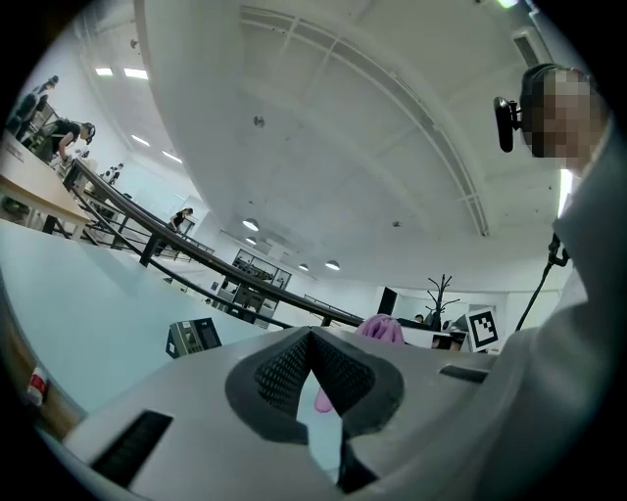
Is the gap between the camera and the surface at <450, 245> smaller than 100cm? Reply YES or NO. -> NO.
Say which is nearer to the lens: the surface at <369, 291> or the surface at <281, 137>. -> The surface at <281, 137>.
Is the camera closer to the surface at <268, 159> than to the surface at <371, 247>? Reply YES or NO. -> YES.
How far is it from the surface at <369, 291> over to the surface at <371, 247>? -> 180cm.
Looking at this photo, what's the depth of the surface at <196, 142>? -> 191cm.
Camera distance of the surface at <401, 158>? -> 210cm.
